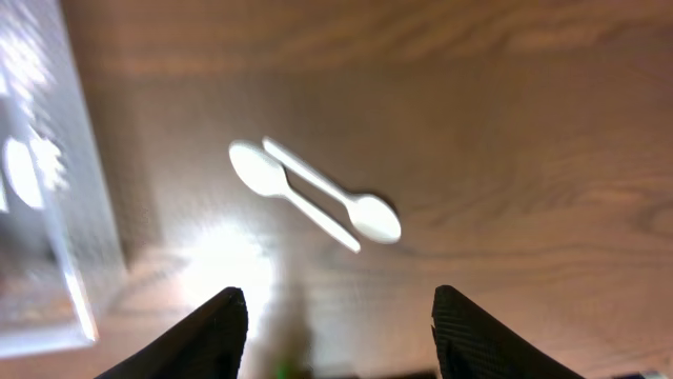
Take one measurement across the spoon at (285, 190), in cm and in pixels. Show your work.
Actual size ~ 17.2 cm
Endpoints: (230, 149), (360, 248)
Apparent size = sqrt((360 - 230)**2 + (248 - 149)**2) = 163 px
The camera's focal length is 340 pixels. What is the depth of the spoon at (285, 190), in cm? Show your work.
Depth = focal length * actual size / apparent size = 340 * 17.2 / 163 = 35.9 cm
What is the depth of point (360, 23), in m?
0.314
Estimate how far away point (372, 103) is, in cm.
33.5
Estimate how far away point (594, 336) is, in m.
0.451
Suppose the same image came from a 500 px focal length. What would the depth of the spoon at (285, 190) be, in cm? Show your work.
Depth = focal length * actual size / apparent size = 500 * 17.2 / 163 = 52.8 cm
